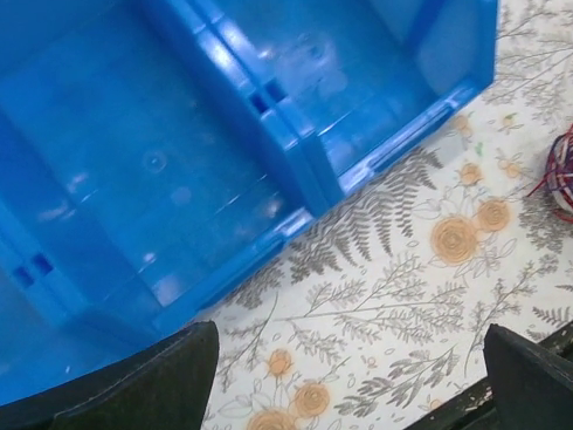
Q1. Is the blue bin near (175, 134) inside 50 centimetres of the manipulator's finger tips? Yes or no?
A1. yes

